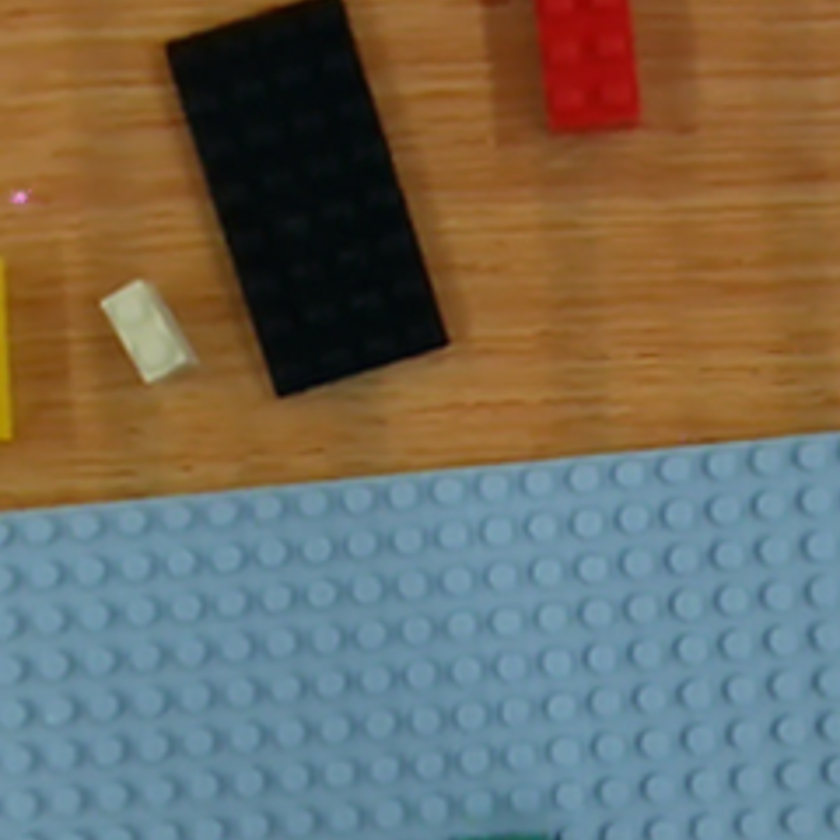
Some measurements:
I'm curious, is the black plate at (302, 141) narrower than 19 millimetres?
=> Nope
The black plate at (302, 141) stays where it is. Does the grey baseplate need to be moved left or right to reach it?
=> Right
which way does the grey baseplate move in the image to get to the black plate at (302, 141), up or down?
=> Up
